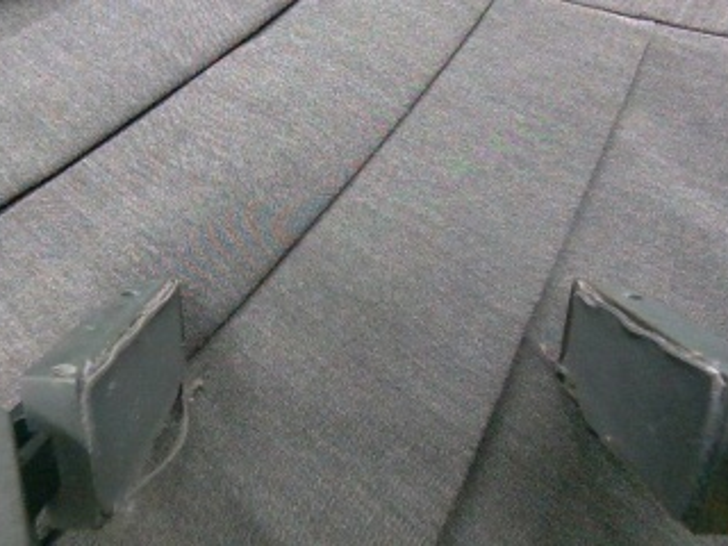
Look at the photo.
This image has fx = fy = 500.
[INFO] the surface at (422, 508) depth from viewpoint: 9 cm
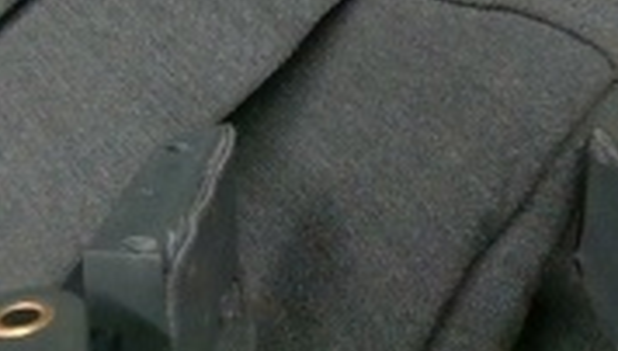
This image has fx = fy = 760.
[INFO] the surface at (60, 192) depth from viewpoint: 11 cm
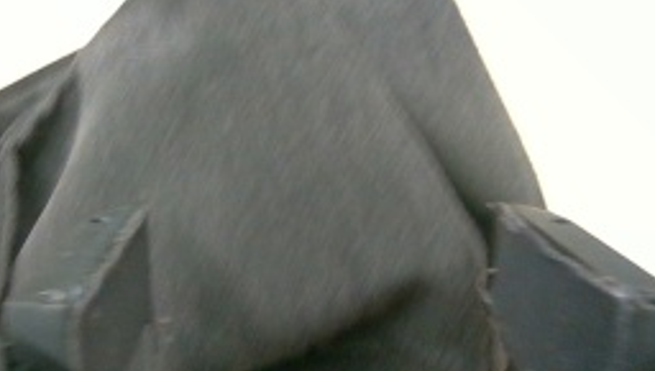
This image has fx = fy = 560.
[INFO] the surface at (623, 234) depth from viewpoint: 18 cm
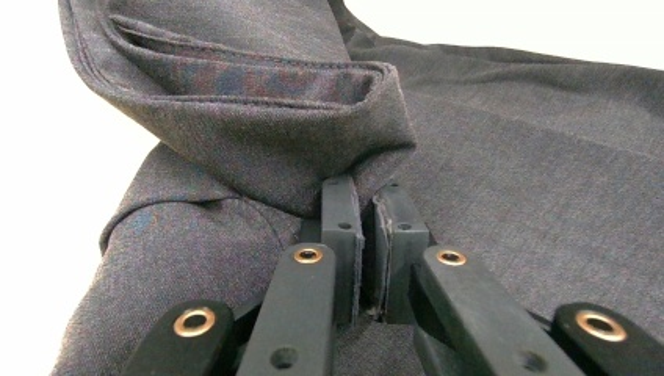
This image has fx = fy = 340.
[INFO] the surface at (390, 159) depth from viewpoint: 10 cm
